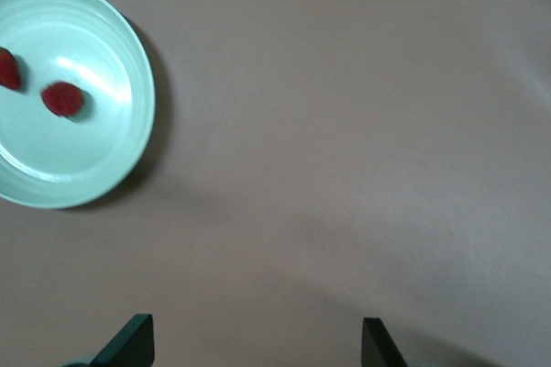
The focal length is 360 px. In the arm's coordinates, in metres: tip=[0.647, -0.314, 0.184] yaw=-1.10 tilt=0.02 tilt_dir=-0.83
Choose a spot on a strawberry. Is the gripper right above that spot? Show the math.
Strawberry: pixel (1, 70)
Spot straight below the gripper: (266, 250)
Gap right in the image: about -0.227 m
Gap up in the image: about 0.172 m
Image right, in the arm's axes = (cos(yaw), sin(yaw)) = (cos(-1.10), sin(-1.10)) = (0.454, -0.891)
Image up, in the arm's axes = (-sin(yaw), cos(yaw)) = (0.891, 0.454)
Move = gap right * image right + gap up * image up = -0.227 * (0.454, -0.891) + 0.172 * (0.891, 0.454) = (0.050, 0.280) m
New position = tip + move = (0.647, -0.314) + (0.050, 0.280) = (0.697, -0.034) m
Distance to move = sqrt(0.050^2 + 0.280^2) = 0.284 m
Lined up (within 0.02 m)? 0.284 >= 0.02, so no
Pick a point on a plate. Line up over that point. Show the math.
Plate: pixel (46, 160)
Spot straight below the gripper: (266, 250)
Gap right in the image: about -0.205 m
Gap up in the image: about 0.094 m
Image right, in the arm's axes = (cos(yaw), sin(yaw)) = (cos(-1.10), sin(-1.10)) = (0.454, -0.891)
Image up, in the arm's axes = (-sin(yaw), cos(yaw)) = (0.891, 0.454)
Move = gap right * image right + gap up * image up = -0.205 * (0.454, -0.891) + 0.094 * (0.891, 0.454) = (-0.009, 0.225) m
New position = tip + move = (0.647, -0.314) + (-0.009, 0.225) = (0.638, -0.089) m
Distance to move = sqrt((-0.009)^2 + 0.225^2) = 0.225 m
Lined up already (within 0.02 m)? 0.225 >= 0.02, so no
